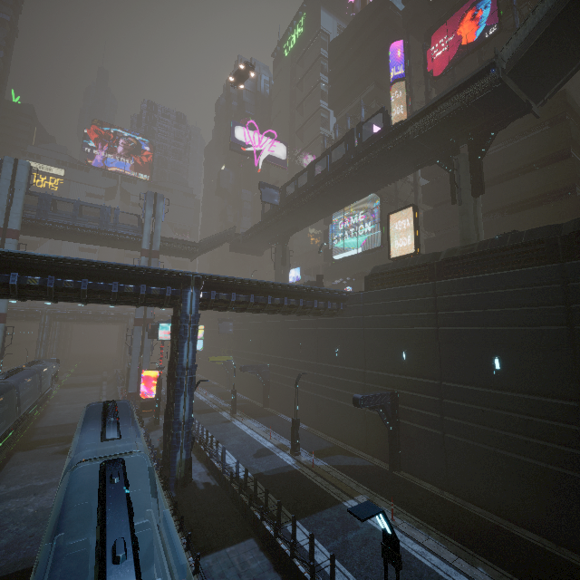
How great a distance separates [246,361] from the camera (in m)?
40.0

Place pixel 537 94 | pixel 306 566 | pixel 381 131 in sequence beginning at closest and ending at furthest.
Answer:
pixel 306 566 → pixel 537 94 → pixel 381 131

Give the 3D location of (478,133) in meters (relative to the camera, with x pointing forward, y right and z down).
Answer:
(20.03, 12.99, -10.80)

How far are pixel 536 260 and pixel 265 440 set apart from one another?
2164 cm

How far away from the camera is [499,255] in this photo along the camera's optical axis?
1538 centimetres

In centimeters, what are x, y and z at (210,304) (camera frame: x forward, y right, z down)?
(1833, -501, 89)

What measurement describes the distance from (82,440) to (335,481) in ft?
46.2

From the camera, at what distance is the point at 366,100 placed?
136ft

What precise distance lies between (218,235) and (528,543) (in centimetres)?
4384

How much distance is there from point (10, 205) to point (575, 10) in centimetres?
4907

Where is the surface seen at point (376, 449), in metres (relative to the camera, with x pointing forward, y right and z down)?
(20.66, 6.16, 11.33)

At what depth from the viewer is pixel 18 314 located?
167ft

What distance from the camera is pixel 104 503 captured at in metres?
5.98

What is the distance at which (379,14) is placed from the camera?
4078 cm

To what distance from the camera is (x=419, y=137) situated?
2156 centimetres

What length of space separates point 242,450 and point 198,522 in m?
8.20

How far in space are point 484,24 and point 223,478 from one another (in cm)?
4114

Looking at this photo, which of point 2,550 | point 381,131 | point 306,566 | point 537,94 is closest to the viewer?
point 306,566

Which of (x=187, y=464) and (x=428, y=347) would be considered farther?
(x=428, y=347)

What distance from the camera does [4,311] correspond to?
3009 cm

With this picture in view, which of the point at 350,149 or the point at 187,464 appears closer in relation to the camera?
the point at 187,464

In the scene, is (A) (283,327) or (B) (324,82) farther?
(B) (324,82)

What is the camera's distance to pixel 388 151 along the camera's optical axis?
23.3m
